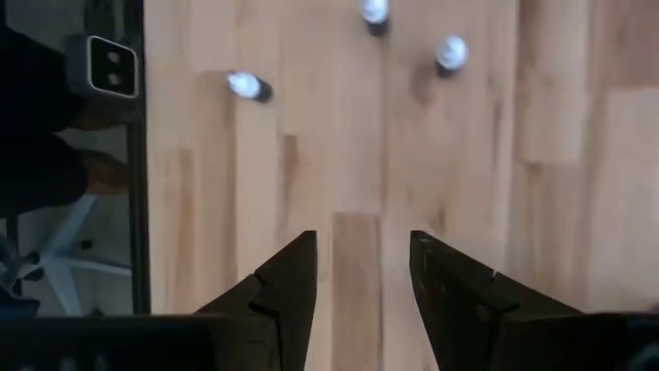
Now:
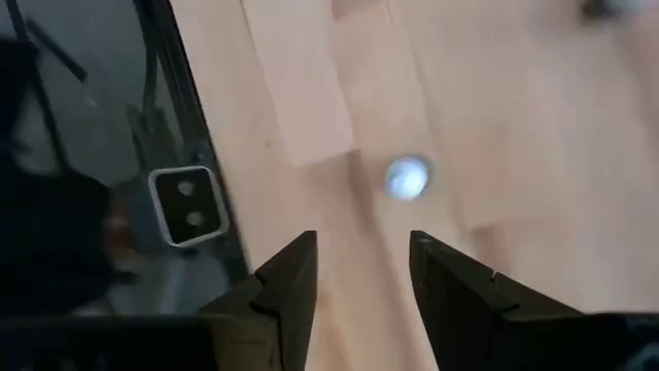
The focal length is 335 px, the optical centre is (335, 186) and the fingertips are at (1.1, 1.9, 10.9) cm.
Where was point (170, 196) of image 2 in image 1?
[100, 56]
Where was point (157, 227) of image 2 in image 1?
[85, 72]
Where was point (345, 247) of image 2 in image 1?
[211, 132]
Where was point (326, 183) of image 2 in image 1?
[210, 86]
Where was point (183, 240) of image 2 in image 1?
[102, 88]
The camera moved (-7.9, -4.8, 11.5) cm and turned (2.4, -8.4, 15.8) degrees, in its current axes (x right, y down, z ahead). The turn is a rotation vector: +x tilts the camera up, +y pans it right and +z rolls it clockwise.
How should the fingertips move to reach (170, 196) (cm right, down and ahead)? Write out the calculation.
Same point in image 1: (100, 56)
Lens distortion: small
Without the rotation = (100, 56) rotated by (-2.4, 8.4, -15.8) degrees = (147, 138)
Disparity in y = 138 - 196 = -58 px
Pixels from centre = 138 - 186 = -48 px
Depth = (focal length * move down - pixels from centre * move ahead) / disparity = (335 * (-4.8) - (-48) * 11.5) / (-58) = (-1608 - (-552)) / (-58) = -1056 / (-58) = 18.2 cm
Right of the camera = (x - centre x) * depth / focal length = (170 - 335) * 18.2 / 335 = -9.0 cm
Down from the camera = (y - centre y) * depth / focal length = (196 - 186) * 18.2 / 335 = 0.5 cm
From the fingertips = (right, down, depth) - fingertips = (-9.0, 0.5, 18.2) - (1.1, 1.9, 10.9) = (-10.1, -1.4, 7.3) cm
Would closing now pinch that exact spot? no
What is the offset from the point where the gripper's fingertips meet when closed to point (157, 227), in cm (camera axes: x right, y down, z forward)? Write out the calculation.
Same point in image 1: (85, 72)
Lens distortion: small
Without the rotation = (85, 72) rotated by (-2.4, 8.4, -15.8) degrees = (139, 155)
Disparity in y = 155 - 227 = -72 px
Pixels from centre = 155 - 186 = -31 px
Depth = (focal length * move down - pixels from centre * move ahead) / disparity = (335 * (-4.8) - (-31) * 11.5) / (-72) = (-1608 - (-356.5)) / (-72) = -1251.5 / (-72) = 17.4 cm
Right of the camera = (x - centre x) * depth / focal length = (157 - 335) * 17.4 / 335 = -9.2 cm
Down from the camera = (y - centre y) * depth / focal length = (227 - 186) * 17.4 / 335 = 2.1 cm
From the fingertips = (right, down, depth) - fingertips = (-9.2, 2.1, 17.4) - (1.1, 1.9, 10.9) = (-10.3, 0.2, 6.5) cm
Would closing now pinch that exact spot? no
